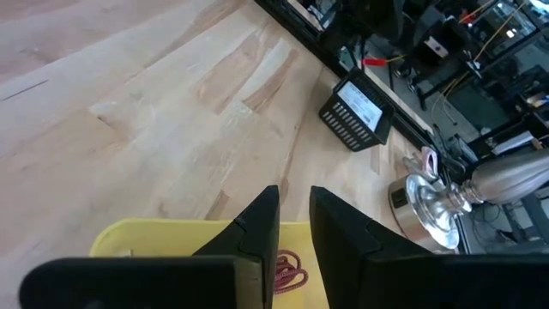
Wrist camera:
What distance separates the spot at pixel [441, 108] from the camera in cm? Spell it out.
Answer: three hundred eighty centimetres
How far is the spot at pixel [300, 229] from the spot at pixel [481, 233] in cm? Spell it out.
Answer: three hundred thirty-seven centimetres
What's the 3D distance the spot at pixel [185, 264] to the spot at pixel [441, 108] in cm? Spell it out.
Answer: four hundred forty-six centimetres
